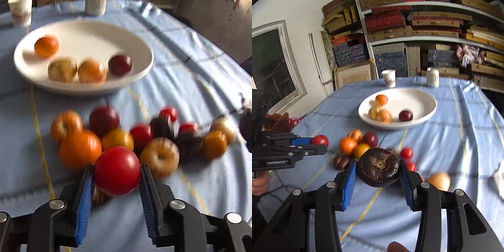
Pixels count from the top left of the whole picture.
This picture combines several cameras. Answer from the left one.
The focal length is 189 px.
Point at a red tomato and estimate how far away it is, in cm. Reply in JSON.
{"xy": [117, 171], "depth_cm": 10.6}
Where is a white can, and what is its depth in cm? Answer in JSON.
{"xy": [95, 1], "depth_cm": 47.3}
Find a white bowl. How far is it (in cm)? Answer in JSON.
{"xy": [137, 43], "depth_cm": 36.9}
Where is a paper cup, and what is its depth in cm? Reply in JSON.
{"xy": [21, 10], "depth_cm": 39.1}
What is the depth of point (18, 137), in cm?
22.2
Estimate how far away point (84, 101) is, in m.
0.277
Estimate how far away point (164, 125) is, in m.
0.225
